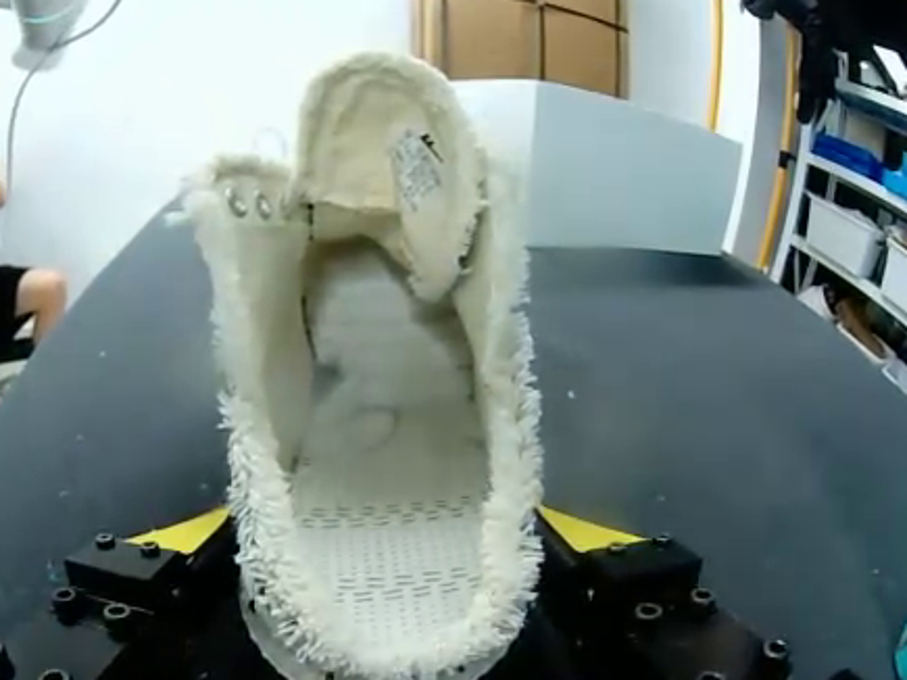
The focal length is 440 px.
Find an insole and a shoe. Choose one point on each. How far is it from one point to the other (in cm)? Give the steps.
Insole: at (390, 470), depth ≈ 13.8 cm
Shoe: at (424, 376), depth ≈ 17.7 cm
Offset in the image plane ≈ 3.2 cm
Depth offset = 17.7 - 13.8 = 3.9 cm
Total distance = √(offset in the image plane² + depth offset²) = √(3.2² + 3.9²) = 5.0 cm
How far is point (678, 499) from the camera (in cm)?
13.5
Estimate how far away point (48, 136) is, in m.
1.089
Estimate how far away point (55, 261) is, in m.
1.367
